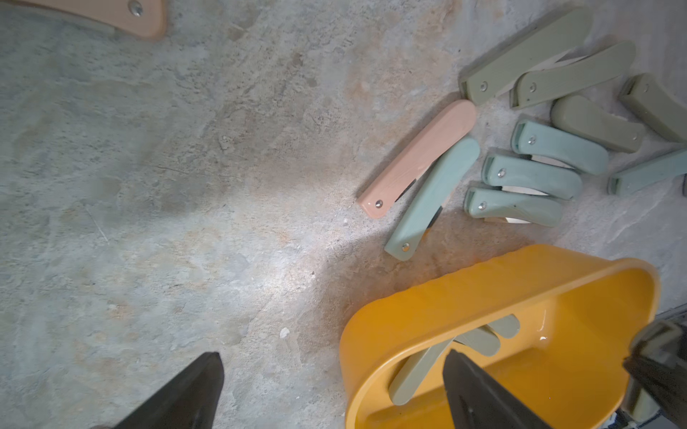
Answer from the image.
To back off from the peach knife at (417, 159), should the gripper head right or left in the camera's view?
left
Which sideways direction, right or left, would not bring the gripper nearer to the peach knife at (417, 159) as the camera sees it?
left
